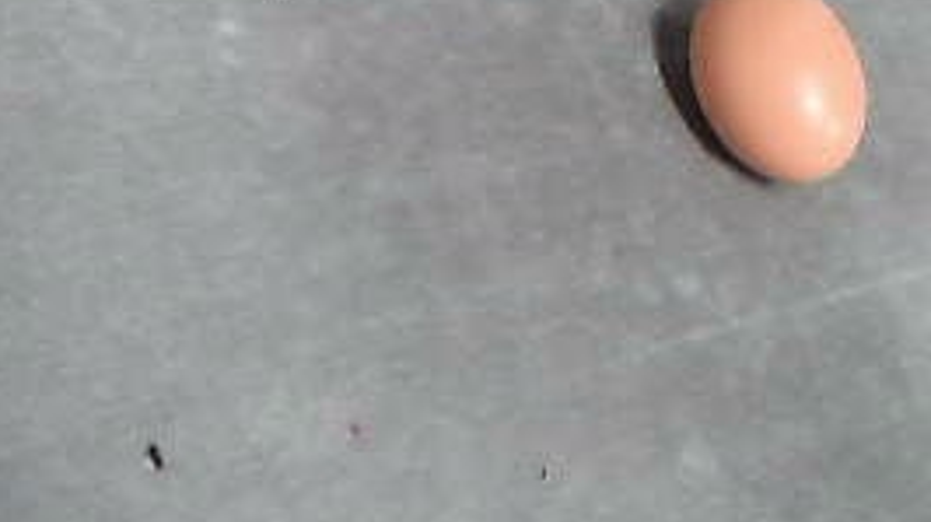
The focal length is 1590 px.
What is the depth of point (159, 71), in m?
0.353
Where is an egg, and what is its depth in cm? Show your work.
Pixel: (778, 78)
Endpoints: (694, 78), (862, 78)
Apparent size = 862 - 694 = 168 px
Actual size ≈ 4.6 cm
Depth = focal length · actual size / apparent size = 1590 · 4.6 / 168 = 43.5 cm
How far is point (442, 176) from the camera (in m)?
0.380
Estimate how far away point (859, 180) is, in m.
0.458
